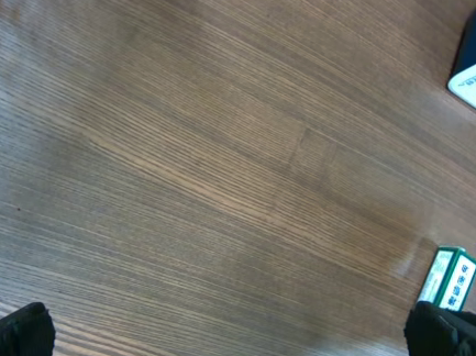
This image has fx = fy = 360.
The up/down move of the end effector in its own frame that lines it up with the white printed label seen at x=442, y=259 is 148 mm down.
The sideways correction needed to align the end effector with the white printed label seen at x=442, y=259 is 216 mm right.
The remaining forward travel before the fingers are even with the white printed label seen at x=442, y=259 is 228 mm.
